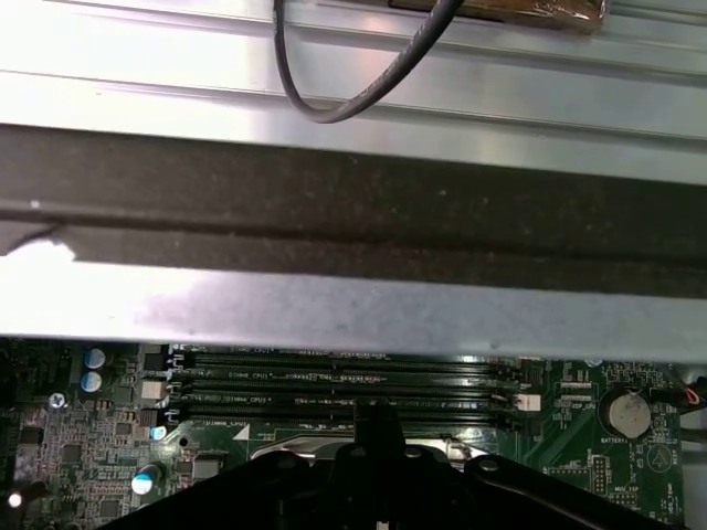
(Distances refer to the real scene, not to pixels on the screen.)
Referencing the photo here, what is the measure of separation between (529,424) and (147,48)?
0.256 metres

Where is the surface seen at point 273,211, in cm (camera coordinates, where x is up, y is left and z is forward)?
(0.6, 0.7, 4.0)

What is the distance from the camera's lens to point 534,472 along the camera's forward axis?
0.104m

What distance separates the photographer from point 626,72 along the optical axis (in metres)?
0.254

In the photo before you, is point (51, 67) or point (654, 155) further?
point (654, 155)

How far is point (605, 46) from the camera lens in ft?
0.833

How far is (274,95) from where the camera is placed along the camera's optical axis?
9.01 inches

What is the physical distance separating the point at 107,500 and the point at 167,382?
0.057 meters

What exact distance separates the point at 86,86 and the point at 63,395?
0.496 ft

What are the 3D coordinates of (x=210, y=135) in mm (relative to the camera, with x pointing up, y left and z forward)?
(71, 73, 225)

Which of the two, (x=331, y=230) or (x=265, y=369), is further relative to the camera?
(x=265, y=369)

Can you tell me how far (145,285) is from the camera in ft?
0.130

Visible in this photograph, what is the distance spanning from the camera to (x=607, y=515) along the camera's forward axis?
0.084m

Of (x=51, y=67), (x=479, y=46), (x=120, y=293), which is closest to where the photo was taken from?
(x=120, y=293)

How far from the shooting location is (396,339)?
42 millimetres

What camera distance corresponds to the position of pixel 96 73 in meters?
0.219

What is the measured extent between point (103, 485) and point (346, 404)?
103 millimetres

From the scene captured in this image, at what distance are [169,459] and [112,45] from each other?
0.668ft

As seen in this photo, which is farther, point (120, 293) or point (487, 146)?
point (487, 146)

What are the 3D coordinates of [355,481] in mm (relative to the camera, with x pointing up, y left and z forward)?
(-47, -1, 98)

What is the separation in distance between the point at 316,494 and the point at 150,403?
9.2cm

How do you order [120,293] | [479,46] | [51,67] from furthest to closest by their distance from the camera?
[479,46] > [51,67] > [120,293]

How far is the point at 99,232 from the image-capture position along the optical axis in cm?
3.9
